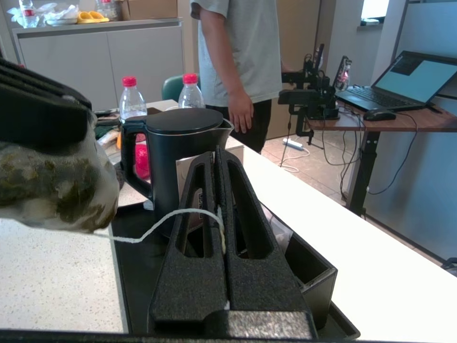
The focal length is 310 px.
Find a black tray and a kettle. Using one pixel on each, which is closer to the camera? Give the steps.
Black tray: at (138, 256), depth ~ 48.0 cm
Kettle: at (185, 131), depth ~ 42.3 cm
Depths: 42.3 < 48.0
Closer to the camera: kettle
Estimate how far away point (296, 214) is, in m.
0.551
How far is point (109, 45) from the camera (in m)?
2.013
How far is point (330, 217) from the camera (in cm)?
53.2
